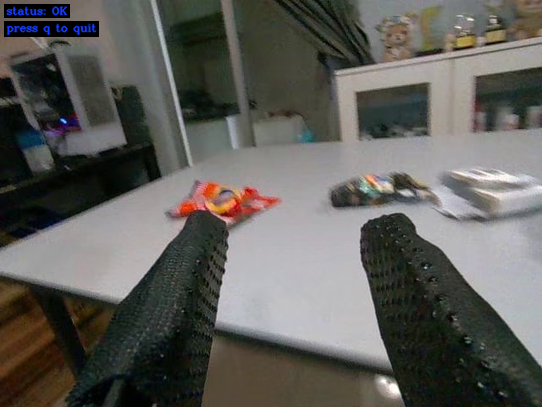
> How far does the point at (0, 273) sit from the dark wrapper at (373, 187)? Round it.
~20 inches.
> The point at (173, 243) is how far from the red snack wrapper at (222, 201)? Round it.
~17 inches.
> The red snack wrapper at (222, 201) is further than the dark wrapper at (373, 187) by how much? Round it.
~3 inches.
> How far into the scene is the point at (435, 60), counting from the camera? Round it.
~40 inches.
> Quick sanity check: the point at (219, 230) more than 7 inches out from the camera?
No.
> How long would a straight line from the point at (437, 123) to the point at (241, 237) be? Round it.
~36 inches.
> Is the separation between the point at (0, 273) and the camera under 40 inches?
Yes.
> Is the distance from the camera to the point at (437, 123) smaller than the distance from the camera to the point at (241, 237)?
No.
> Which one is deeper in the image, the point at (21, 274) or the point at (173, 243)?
The point at (21, 274).
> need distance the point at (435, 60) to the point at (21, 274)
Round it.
~44 inches.
